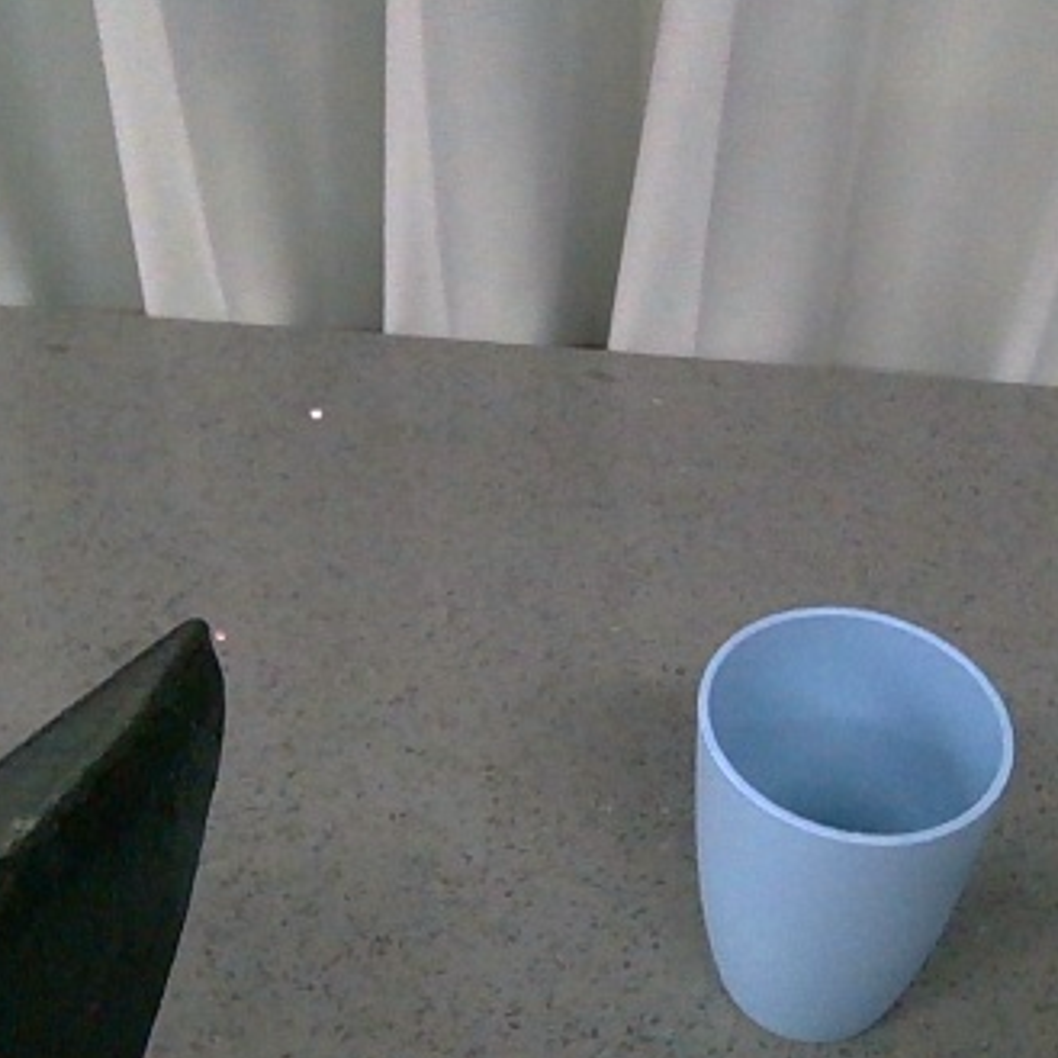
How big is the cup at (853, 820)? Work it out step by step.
Actual size ≈ 11.4 cm
Endpoints: (853, 609), (853, 1033)
Size in pixels = 1033 - 609 = 424 px
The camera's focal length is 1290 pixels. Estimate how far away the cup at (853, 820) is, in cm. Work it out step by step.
Distance from the camera = focal length * actual size / size in pixels = 1290 * 11.4 / 424 = 34.7 cm
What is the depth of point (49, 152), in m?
0.66
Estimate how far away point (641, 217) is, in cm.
62.4
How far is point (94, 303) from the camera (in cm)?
70.7
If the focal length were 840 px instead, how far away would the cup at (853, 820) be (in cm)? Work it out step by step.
Distance from the camera = focal length * actual size / size in pixels = 840 * 11.4 / 424 = 22.6 cm
